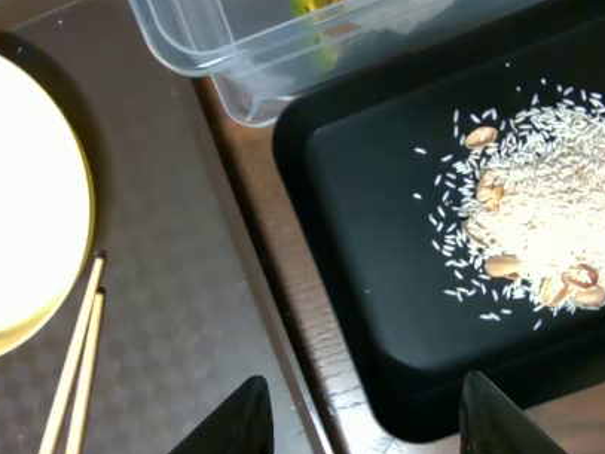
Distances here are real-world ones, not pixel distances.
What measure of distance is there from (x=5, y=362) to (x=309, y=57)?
260 millimetres

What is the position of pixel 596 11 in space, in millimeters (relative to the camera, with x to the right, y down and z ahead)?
(162, -119, 249)

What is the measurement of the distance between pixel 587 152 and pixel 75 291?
12.17 inches

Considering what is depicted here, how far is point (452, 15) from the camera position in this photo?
227mm

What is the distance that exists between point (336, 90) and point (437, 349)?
0.157 m

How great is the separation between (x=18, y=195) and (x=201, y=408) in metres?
0.167

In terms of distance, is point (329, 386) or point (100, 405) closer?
point (329, 386)

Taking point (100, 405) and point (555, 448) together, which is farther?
point (100, 405)

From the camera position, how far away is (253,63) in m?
0.195

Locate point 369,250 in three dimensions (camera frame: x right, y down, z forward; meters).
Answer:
(0.039, 0.014, 0.278)

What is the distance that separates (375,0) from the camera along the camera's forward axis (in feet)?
0.593

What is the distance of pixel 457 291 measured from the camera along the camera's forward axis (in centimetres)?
27.0

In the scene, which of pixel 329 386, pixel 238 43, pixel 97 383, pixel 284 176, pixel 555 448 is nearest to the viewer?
pixel 555 448

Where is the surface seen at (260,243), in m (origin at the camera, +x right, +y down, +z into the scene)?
(-0.023, 0.010, 0.289)

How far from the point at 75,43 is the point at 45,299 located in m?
0.152

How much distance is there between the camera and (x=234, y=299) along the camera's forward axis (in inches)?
11.44

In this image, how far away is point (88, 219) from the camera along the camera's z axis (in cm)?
28.9

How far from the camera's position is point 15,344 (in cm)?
29.5

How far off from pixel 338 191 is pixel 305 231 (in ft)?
0.132

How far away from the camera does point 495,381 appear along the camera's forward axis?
265 mm

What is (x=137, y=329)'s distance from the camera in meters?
0.301

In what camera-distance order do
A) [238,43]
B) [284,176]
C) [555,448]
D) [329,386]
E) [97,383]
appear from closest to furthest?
[555,448], [238,43], [284,176], [329,386], [97,383]

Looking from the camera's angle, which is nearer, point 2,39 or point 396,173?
point 396,173
